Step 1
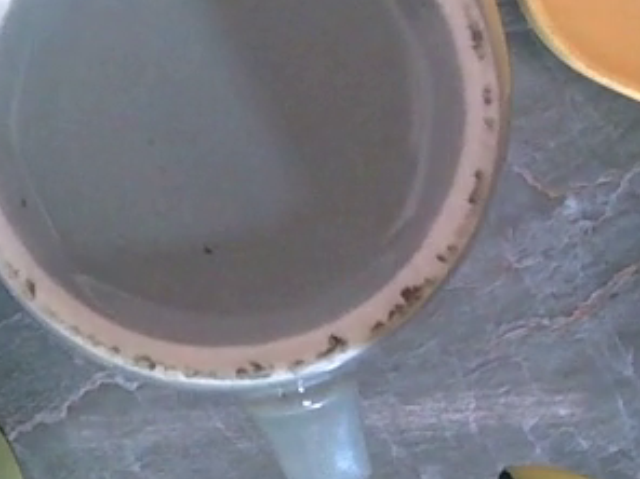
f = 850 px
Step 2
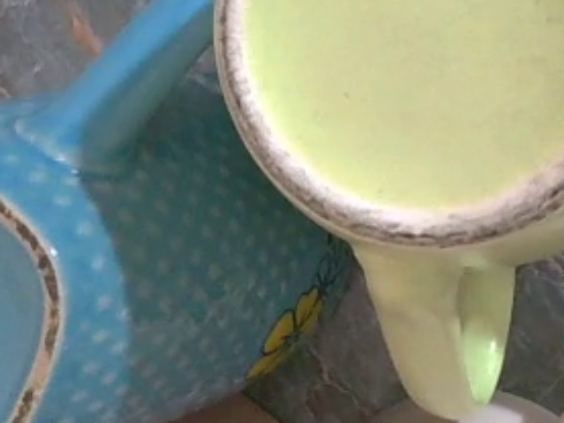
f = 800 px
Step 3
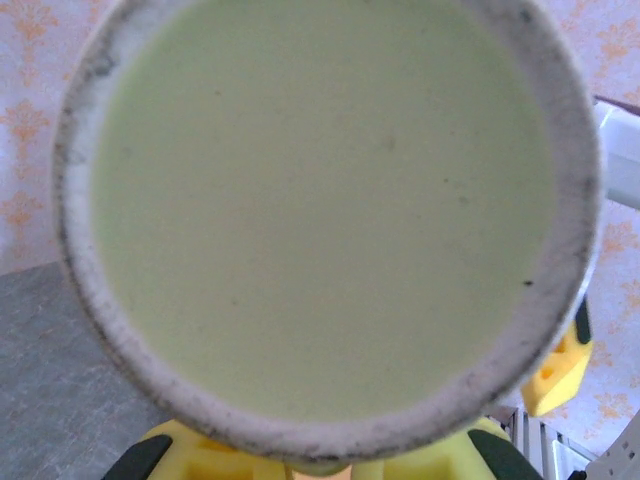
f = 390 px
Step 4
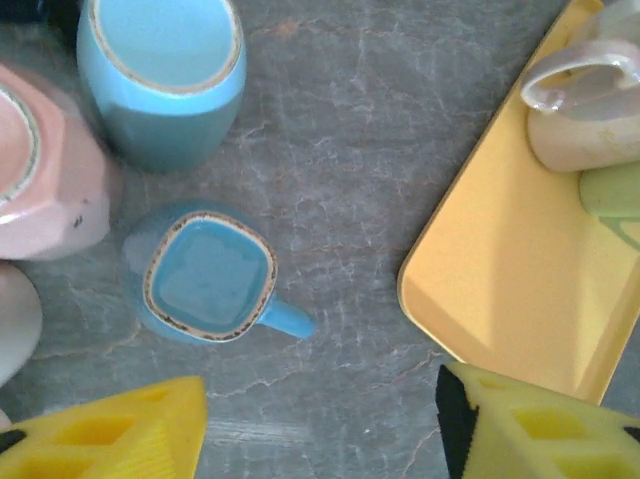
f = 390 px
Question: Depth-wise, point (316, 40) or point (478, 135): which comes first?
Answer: point (316, 40)

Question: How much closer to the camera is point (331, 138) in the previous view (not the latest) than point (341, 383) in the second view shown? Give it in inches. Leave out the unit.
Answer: 6.5

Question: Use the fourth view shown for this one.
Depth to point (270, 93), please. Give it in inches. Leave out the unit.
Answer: 10.9

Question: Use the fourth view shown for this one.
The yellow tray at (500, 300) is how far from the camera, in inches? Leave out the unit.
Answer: 13.9

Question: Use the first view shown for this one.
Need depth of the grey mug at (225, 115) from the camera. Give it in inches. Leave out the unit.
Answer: 3.1

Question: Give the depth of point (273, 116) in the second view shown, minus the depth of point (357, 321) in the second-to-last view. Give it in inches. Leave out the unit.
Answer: 2.1

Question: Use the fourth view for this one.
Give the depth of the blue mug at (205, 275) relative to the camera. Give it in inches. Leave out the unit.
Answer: 6.3

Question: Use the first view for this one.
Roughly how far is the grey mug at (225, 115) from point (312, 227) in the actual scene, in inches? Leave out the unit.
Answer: 0.5

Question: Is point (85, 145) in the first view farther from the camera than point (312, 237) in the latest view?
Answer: No.

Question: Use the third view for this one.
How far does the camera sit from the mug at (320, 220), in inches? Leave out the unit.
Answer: 2.1

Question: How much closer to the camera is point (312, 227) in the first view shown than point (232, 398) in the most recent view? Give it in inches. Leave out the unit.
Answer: 7.2

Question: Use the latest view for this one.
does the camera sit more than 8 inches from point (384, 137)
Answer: Yes.

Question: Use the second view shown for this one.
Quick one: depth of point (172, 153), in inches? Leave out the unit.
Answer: 6.0

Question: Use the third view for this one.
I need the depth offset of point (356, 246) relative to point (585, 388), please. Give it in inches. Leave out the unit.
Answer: -23.6

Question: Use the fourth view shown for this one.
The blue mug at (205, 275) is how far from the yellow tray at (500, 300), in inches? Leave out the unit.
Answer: 11.4

